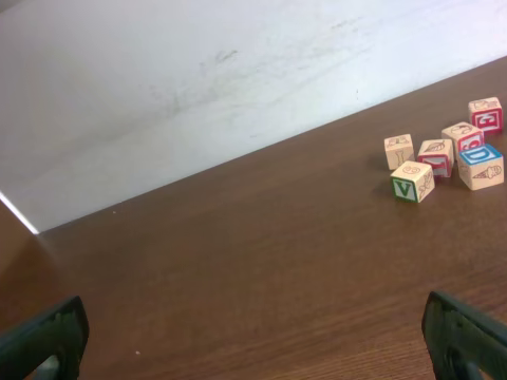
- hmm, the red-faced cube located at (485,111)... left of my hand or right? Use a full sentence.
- Measured against the claw, the red-faced cube located at (485,111) lies right.
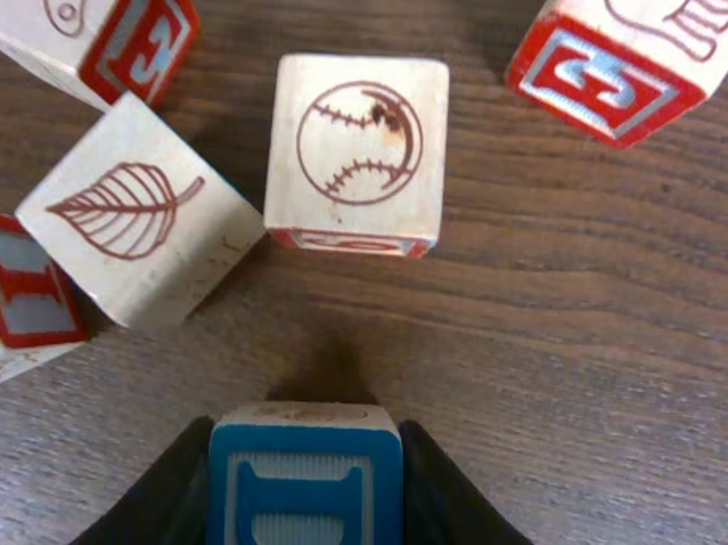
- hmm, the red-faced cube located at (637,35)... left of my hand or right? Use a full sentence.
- Measured against the claw, the red-faced cube located at (637,35) lies right.
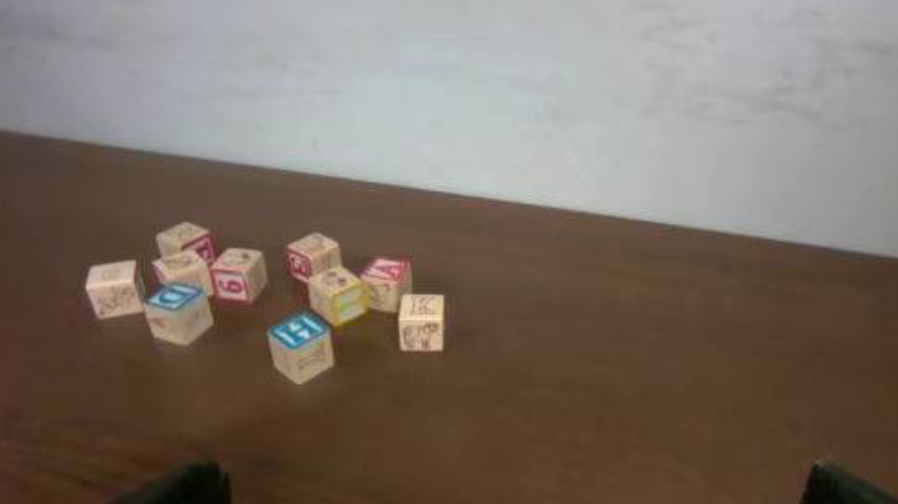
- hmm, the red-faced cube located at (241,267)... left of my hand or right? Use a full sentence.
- Measured against the claw, the red-faced cube located at (241,267) lies left.
